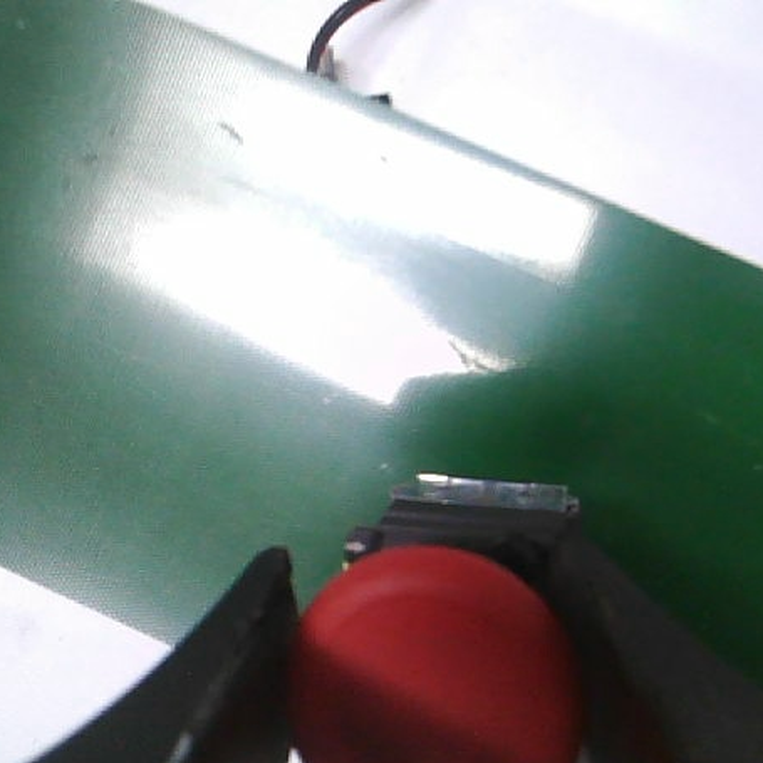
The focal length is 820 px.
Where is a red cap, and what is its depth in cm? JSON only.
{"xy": [438, 679], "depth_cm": 9.3}
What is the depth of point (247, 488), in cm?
21.6
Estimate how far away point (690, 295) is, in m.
0.208
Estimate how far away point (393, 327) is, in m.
0.214
